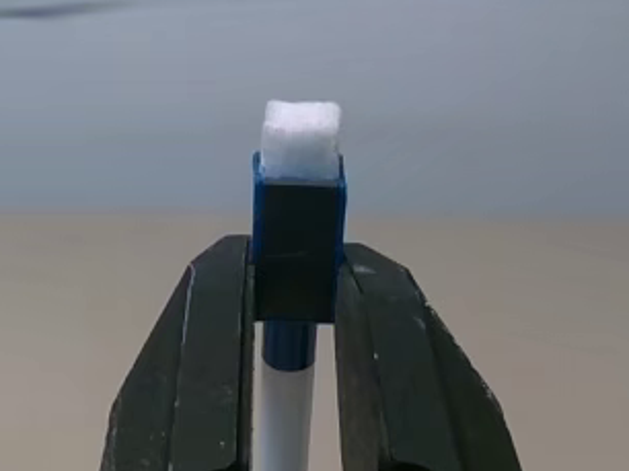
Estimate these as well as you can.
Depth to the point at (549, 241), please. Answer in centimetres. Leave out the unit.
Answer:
91.1
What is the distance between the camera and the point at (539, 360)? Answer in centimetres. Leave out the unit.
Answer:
63.8
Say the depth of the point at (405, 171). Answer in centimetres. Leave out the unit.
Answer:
136.9
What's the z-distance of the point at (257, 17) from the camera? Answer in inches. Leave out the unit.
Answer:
50.6
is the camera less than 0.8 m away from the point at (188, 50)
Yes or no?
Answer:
No
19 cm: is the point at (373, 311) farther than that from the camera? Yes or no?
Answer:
No
